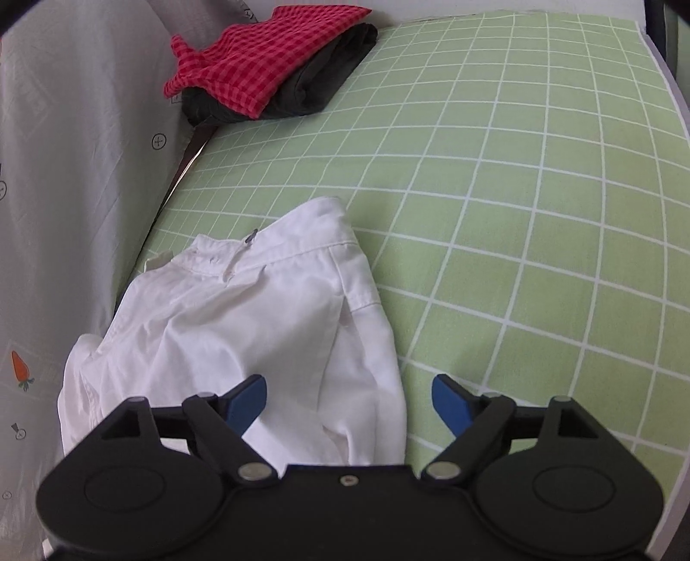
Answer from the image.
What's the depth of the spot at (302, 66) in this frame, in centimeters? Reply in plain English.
From where the picture was taken, the spot at (302, 66) is about 30.3 cm away.

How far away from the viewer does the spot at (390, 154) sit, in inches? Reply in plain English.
Along the camera's viewing axis, the spot at (390, 154) is 9.8 in out.

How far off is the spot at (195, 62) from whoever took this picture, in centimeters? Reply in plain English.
The spot at (195, 62) lies at roughly 28.3 cm from the camera.

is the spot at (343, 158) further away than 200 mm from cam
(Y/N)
Y

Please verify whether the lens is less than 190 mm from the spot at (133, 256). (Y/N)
N

